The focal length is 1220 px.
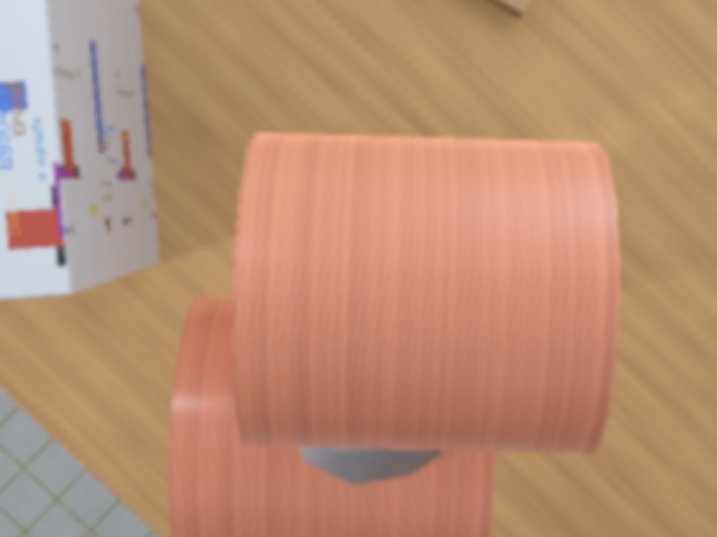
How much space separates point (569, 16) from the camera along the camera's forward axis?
70.4 cm

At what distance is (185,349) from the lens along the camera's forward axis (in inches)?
13.60

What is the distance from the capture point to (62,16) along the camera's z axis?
21.20 inches

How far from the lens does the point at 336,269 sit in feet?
0.92

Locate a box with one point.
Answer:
[24,108]

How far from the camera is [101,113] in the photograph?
0.60 metres
